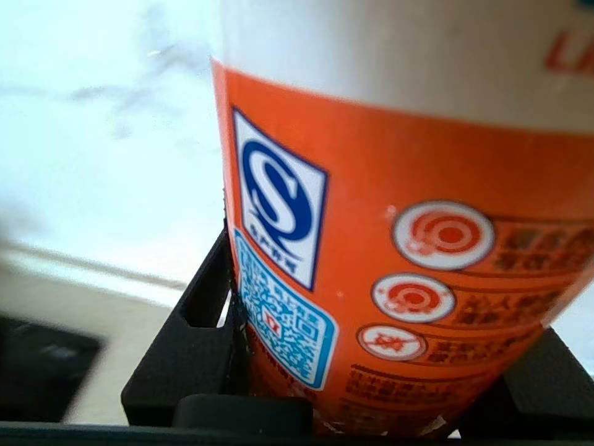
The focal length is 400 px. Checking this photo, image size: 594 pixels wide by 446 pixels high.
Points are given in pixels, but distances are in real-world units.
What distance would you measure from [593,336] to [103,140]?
44.3 centimetres

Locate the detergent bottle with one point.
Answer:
[435, 248]

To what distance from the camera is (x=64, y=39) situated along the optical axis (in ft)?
0.770

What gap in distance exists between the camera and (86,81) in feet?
0.840

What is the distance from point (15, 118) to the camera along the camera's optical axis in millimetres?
298

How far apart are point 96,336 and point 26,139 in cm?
23.1

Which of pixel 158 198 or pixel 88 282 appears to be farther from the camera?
pixel 88 282

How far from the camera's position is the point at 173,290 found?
0.453m

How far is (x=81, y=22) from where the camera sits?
0.734 feet

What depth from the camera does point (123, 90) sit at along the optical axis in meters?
0.255

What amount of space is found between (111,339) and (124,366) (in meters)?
0.037

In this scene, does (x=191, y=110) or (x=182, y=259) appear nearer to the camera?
(x=191, y=110)

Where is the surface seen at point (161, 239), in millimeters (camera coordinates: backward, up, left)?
(-389, -16, 130)

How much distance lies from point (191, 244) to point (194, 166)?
0.351 ft

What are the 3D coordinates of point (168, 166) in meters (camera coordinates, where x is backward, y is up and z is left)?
(-0.303, 0.042, 0.095)

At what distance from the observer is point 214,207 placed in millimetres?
329

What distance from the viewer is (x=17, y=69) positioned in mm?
260

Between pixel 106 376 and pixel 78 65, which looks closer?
pixel 78 65
